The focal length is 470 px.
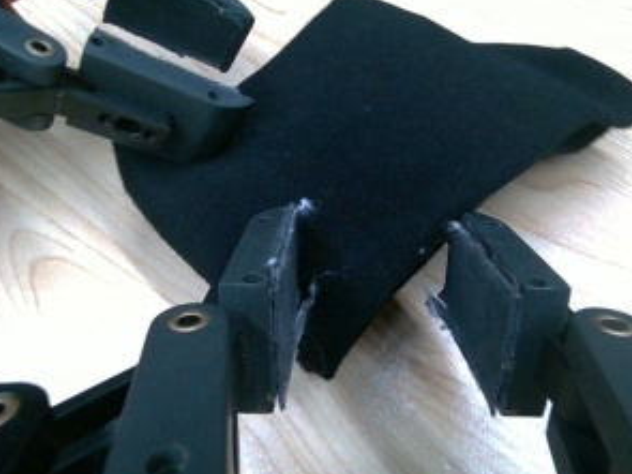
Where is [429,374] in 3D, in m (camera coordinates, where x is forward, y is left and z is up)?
(0.113, -0.028, -0.034)

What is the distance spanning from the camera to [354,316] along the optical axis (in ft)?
0.302

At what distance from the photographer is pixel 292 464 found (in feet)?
0.350

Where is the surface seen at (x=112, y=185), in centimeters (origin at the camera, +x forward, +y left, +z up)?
(15.5, 6.7, 1.7)

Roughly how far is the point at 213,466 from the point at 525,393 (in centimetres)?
4.8

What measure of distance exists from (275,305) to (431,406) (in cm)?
6.0

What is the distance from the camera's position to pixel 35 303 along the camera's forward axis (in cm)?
13.6

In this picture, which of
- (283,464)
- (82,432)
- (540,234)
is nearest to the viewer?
(82,432)

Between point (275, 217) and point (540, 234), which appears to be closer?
point (275, 217)

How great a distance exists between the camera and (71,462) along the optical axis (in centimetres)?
5.6

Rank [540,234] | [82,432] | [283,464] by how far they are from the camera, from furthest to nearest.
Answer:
[540,234] > [283,464] > [82,432]

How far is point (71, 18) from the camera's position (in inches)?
8.14

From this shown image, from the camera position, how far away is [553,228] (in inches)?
5.08

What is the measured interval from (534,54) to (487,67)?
0.070 ft

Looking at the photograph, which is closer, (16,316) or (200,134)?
(200,134)

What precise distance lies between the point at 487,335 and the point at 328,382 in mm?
52

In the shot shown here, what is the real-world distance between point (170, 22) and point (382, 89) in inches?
2.97

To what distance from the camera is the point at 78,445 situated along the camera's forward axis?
0.058 meters

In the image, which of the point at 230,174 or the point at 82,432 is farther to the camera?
the point at 230,174

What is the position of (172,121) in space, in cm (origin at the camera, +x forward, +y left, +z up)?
(10.5, 3.2, 2.6)

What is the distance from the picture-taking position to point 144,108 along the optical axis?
0.348 ft

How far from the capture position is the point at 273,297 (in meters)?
0.068
